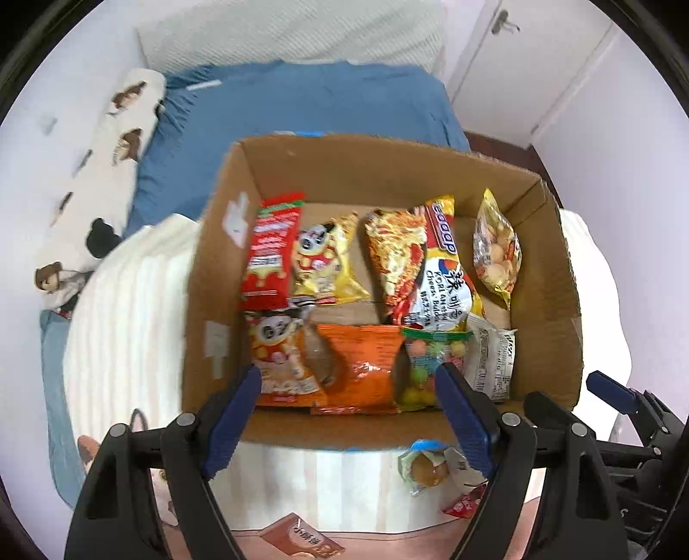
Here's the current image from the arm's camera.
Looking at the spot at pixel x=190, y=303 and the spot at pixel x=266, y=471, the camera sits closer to the spot at pixel x=190, y=303.
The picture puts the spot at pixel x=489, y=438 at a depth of 6.2cm.
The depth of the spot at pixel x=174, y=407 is 22.8cm.
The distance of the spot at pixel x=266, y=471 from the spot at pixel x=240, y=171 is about 31.0cm.
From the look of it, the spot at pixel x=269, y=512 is 21.3cm from the camera.
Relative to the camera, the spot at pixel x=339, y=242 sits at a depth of 24.6cm.
